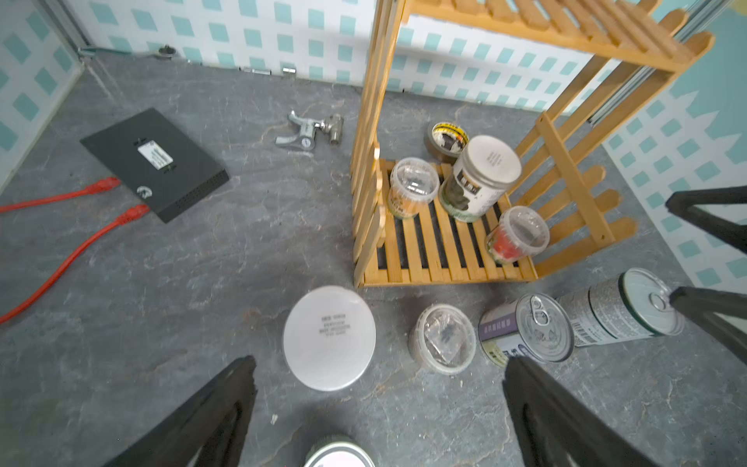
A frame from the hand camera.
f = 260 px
[request] does the white-lidded jar fall within 200 millimeters of gripper tips
(Y/N)
[reply] Y
